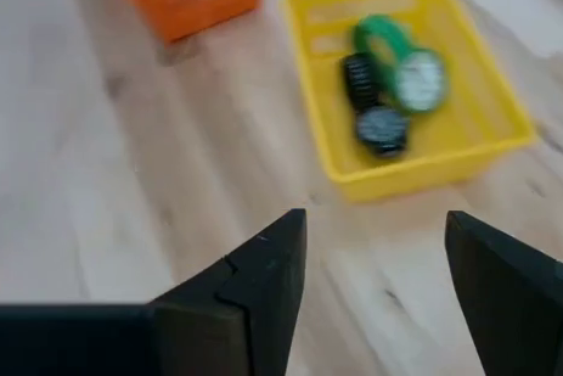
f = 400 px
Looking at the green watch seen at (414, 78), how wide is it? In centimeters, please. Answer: 3.2 centimeters.
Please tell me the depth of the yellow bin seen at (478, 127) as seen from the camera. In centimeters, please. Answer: 25.2 centimeters.
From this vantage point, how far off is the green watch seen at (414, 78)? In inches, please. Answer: 10.3 inches.
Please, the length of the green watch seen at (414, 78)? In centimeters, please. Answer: 7.7 centimeters.
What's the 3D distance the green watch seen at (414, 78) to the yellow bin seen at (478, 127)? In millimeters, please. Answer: 52 millimeters.
